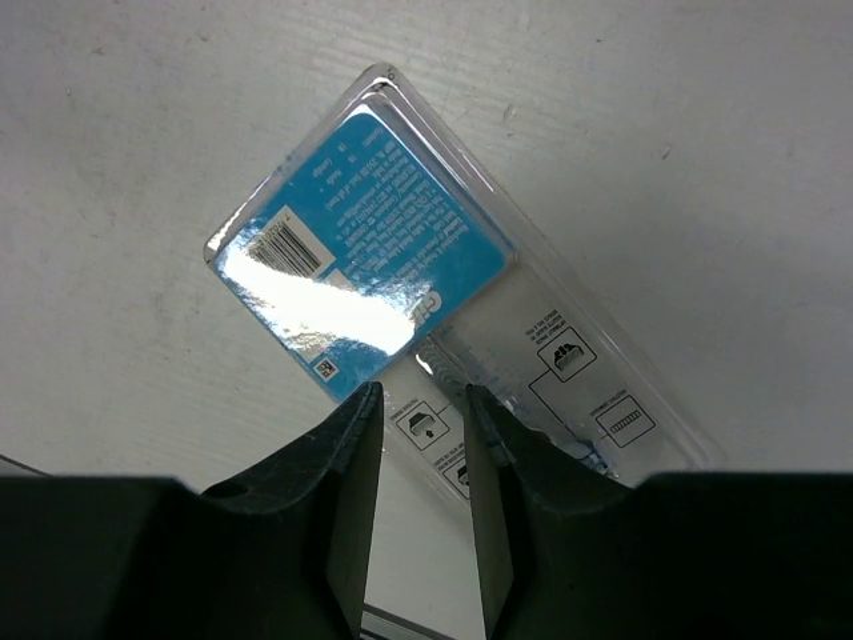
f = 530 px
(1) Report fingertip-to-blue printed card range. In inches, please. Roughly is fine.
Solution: About 2 inches
